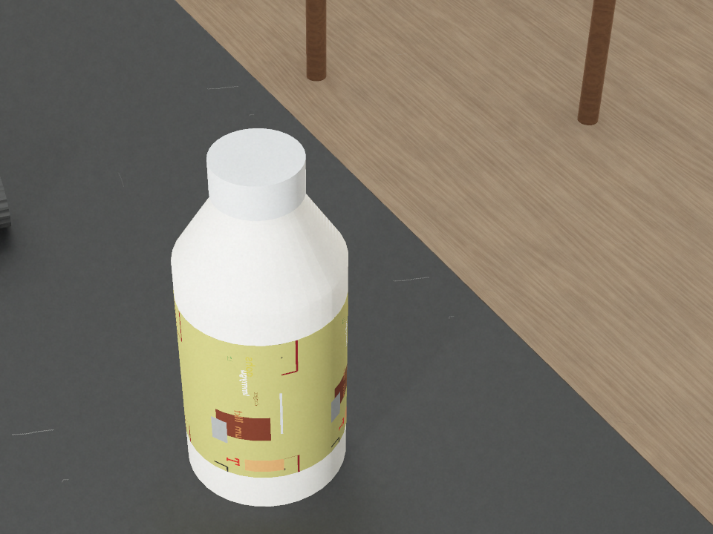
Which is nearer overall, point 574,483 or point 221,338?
point 221,338

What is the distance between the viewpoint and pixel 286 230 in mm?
438

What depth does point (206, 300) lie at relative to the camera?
44.3 cm

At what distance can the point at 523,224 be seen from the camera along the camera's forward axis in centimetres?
176.2

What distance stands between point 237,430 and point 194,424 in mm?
21

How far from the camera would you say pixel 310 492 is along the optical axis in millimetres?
501

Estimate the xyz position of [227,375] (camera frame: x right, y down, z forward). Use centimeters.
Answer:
(-4.1, 3.5, 45.9)

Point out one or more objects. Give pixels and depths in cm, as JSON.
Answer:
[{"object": "bottle", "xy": [262, 326], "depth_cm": 44.3}]

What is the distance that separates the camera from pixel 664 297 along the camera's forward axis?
65.48 inches

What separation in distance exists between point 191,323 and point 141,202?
0.183 metres

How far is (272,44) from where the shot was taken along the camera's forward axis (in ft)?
6.785

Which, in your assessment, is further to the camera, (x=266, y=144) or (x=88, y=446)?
(x=88, y=446)

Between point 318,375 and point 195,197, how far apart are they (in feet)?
0.607

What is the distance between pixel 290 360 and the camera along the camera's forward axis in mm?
455

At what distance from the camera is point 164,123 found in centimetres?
67.3

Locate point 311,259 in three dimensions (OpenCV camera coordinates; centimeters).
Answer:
(-1.4, -0.2, 44.4)

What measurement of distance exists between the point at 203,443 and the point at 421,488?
0.258ft

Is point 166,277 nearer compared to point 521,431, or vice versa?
point 521,431
